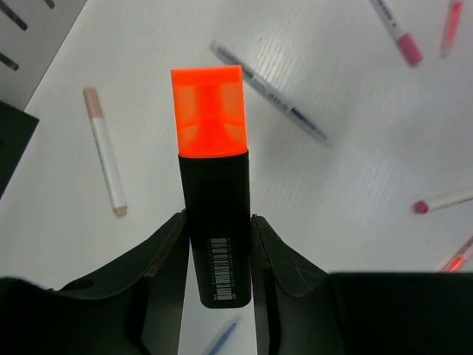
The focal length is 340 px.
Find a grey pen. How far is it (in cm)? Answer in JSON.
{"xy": [265, 89], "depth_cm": 33.0}
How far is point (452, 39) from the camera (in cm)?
34.5
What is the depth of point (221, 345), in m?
0.31
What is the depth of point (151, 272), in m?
0.08
